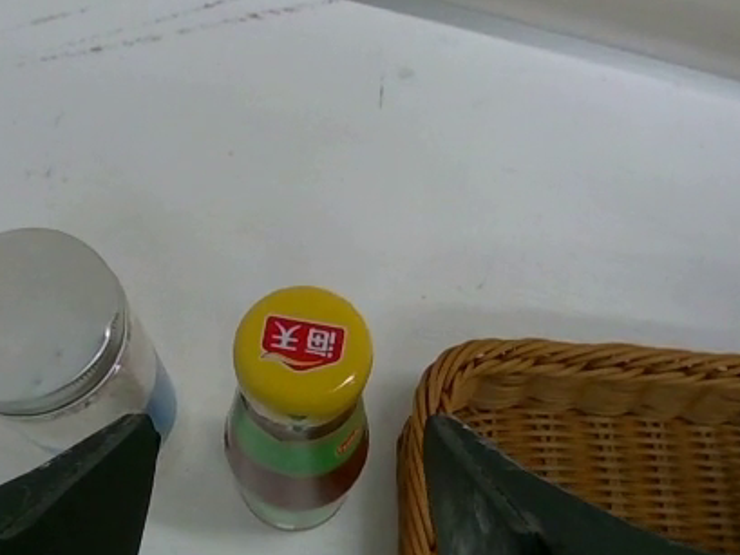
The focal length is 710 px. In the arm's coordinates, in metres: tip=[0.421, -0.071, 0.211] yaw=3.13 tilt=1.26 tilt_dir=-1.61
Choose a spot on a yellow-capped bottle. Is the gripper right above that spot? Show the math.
Yellow-capped bottle: pixel (301, 384)
Where the gripper would land: (275, 509)
Error right in the picture ≈ 0.004 m
Error up in the picture ≈ 0.013 m
Picture right, in the arm's axes = (cos(yaw), sin(yaw)) = (cos(3.13), sin(3.13)) = (-1.000, 0.012)
Picture up, in the arm's axes = (-sin(yaw), cos(yaw)) = (-0.012, -1.000)
Move = error right × picture right + error up × picture up = 0.004 × (-1.000, 0.012) + 0.013 × (-0.012, -1.000) = (-0.004, -0.013) m
New position = tip + move = (0.421, -0.071) + (-0.004, -0.013) = (0.417, -0.084) m
Length of the move = √((-0.004)² + (-0.013)²) = 0.014 m
Lined up (within 0.02 m)? 0.014 < 0.02, so yes
